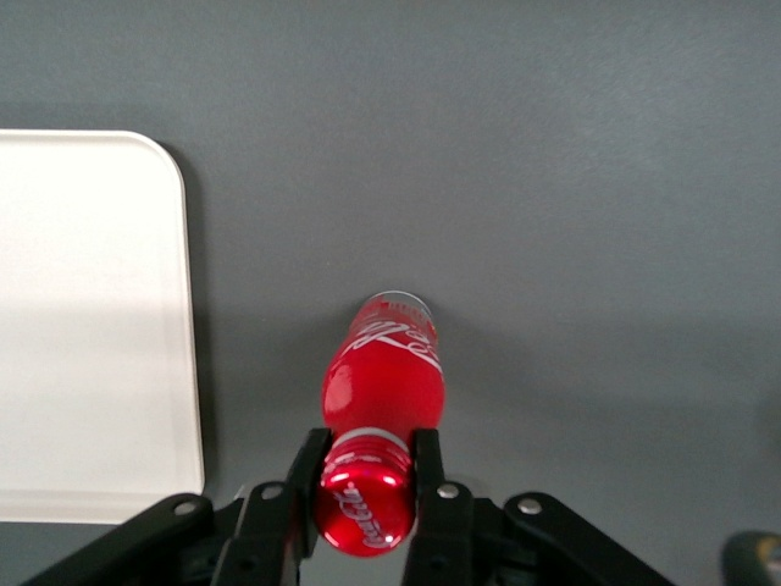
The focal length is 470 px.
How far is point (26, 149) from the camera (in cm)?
29.8
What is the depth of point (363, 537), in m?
0.127
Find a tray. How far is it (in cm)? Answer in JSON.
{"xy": [92, 331], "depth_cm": 31.7}
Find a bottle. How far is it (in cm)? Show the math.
Position in the image: (380, 385)
Edge pixels: (323, 421), (436, 426)
Size in pixels = √((436 - 323)² + (426 - 421)²) = 113 px
Real size ≈ 4.1 cm
Depth = focal length · real size / size in pixels = 470 · 4.1 / 113 = 17.1 cm
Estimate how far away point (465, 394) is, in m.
0.321
